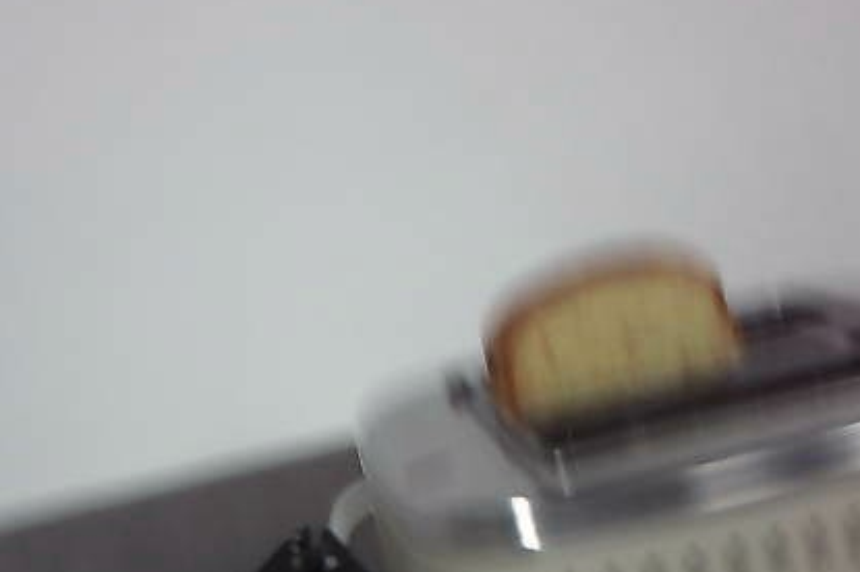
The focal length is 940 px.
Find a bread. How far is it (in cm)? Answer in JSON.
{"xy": [624, 328], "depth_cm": 37.6}
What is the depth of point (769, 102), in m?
0.779
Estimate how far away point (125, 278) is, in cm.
76.9
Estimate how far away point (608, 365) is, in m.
0.373
